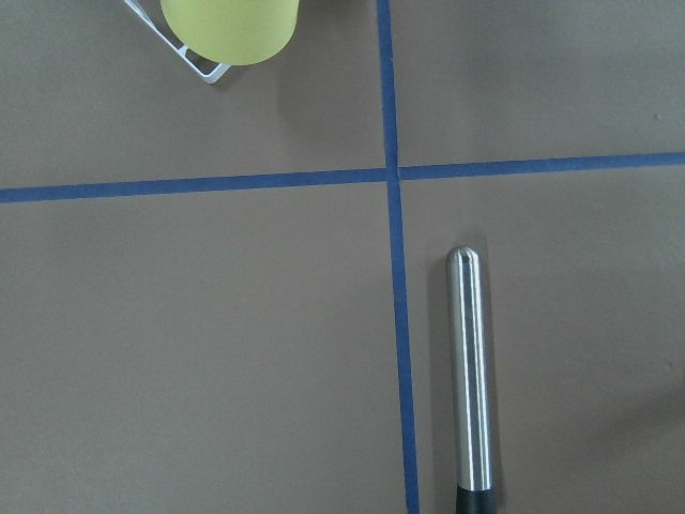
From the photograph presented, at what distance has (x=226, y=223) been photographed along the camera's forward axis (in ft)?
1.187

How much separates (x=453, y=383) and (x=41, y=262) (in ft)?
1.021

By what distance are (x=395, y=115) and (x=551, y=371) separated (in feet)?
0.740

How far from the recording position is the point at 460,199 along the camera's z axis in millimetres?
371

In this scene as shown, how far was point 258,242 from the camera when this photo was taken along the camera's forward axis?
36.3cm

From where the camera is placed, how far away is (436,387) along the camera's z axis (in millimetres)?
372

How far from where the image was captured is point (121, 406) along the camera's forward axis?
1.179ft

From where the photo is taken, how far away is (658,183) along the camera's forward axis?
379 mm

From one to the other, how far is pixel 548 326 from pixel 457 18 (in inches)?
9.43

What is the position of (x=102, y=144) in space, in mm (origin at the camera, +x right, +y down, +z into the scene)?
(-172, -83, 356)

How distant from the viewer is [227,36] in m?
0.260

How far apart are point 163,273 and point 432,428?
22.9 cm

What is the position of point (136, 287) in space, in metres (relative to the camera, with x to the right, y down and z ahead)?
(-0.149, 0.020, 0.359)

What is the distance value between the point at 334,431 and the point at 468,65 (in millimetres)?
288

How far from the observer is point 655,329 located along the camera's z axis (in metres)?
0.381

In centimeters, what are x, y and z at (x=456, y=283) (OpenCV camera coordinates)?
(8.2, 1.7, 36.2)

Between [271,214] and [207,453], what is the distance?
0.592 ft

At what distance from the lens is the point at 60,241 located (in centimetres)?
35.5
